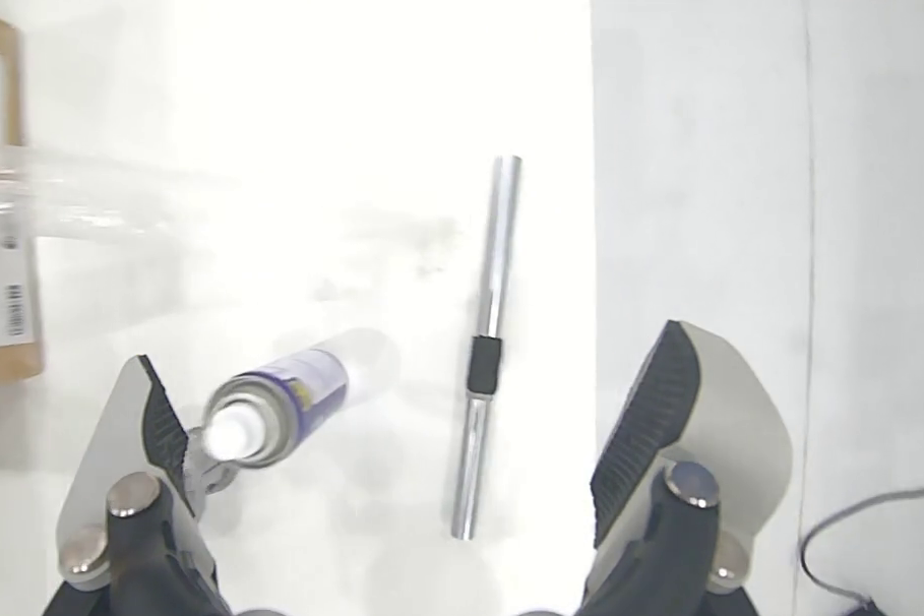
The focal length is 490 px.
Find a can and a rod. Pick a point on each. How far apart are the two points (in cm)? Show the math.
Can: at (286, 399), depth: about 21.9 cm
Rod: at (490, 346), depth: about 28.0 cm
Gap across the image: about 10.1 cm
Depth gap = 28.0 - 21.9 = 6.1 cm
Straight-line distance = sqrt(gap across the image^2 + depth gap^2) = sqrt(10.1^2 + 6.1^2) = 11.8 cm
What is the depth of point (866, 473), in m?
0.80
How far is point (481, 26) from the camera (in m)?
0.28
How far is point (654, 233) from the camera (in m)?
0.86
